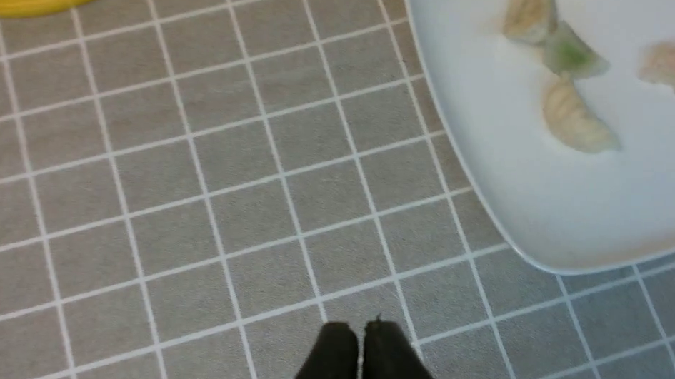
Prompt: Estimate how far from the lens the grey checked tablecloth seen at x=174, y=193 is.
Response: 391mm

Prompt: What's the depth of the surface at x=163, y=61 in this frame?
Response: 414mm

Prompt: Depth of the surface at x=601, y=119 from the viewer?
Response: 403mm

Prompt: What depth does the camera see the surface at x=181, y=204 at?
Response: 390mm

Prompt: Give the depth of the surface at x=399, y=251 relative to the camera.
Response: 388mm

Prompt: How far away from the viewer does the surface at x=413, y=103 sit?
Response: 415mm

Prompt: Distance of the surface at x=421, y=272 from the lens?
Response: 384mm

